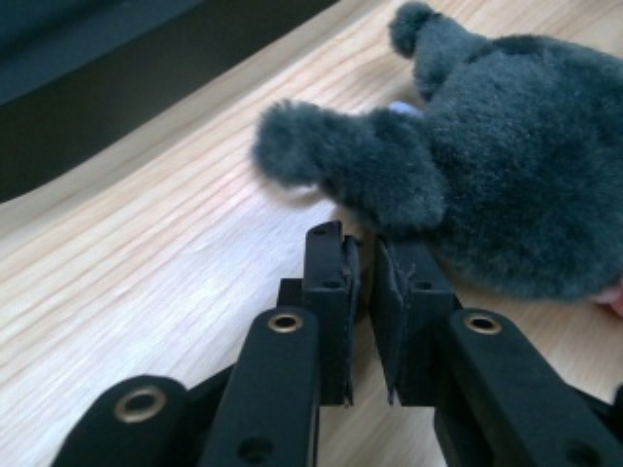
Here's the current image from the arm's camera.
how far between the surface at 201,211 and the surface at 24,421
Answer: approximately 6.8 centimeters
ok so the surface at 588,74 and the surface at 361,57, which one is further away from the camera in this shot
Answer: the surface at 361,57
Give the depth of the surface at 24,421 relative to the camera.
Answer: approximately 9.9 centimeters
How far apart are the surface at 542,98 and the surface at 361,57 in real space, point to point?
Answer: approximately 10.3 centimeters
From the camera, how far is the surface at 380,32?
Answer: approximately 17.2 centimeters
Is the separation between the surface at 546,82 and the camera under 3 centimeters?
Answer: no
